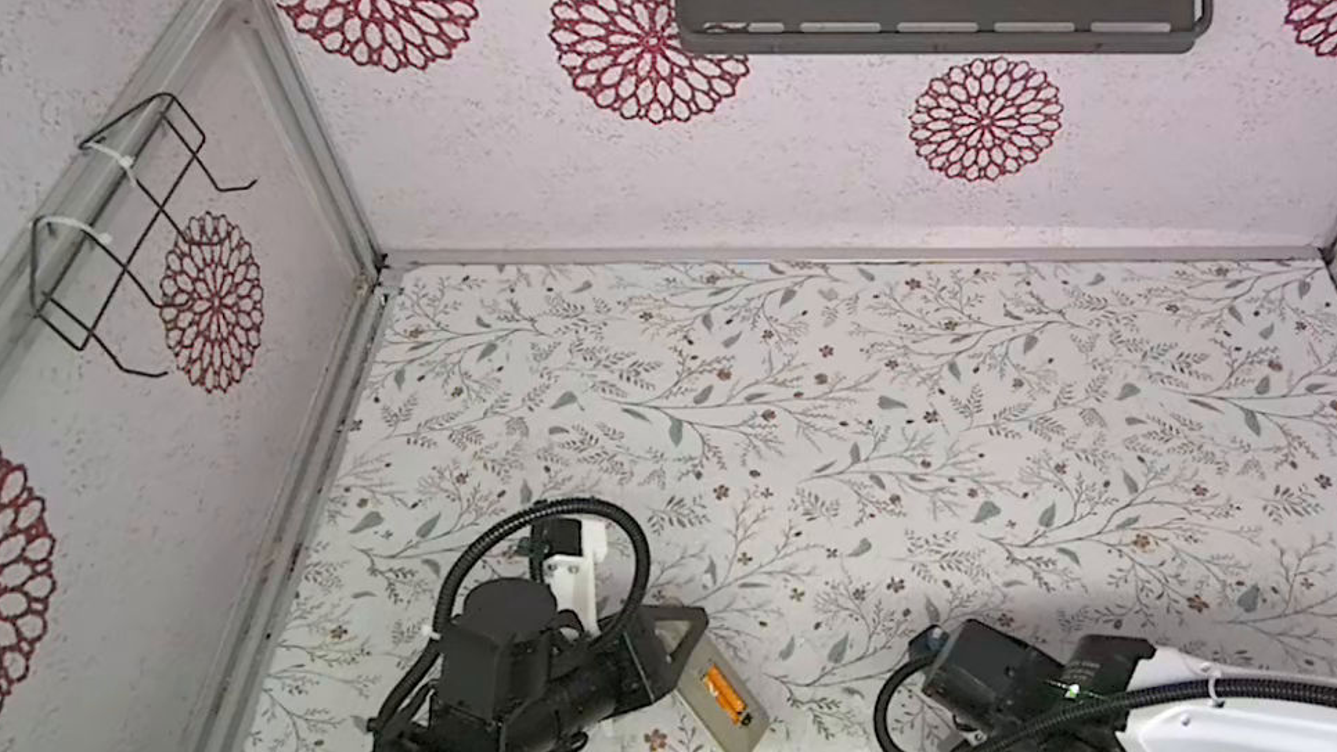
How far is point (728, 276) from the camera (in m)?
1.221
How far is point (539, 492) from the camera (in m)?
1.032
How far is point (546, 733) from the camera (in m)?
0.664
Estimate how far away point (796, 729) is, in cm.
88.1
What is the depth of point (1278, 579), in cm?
97.0
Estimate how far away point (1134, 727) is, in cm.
57.9
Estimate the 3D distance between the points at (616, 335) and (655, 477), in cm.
20.0
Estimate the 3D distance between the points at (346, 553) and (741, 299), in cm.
49.2
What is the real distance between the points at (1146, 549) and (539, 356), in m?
0.669
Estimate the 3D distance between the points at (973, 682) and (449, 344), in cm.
74.5
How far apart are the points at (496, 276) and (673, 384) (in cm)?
27.8
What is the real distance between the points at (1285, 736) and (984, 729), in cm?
21.7
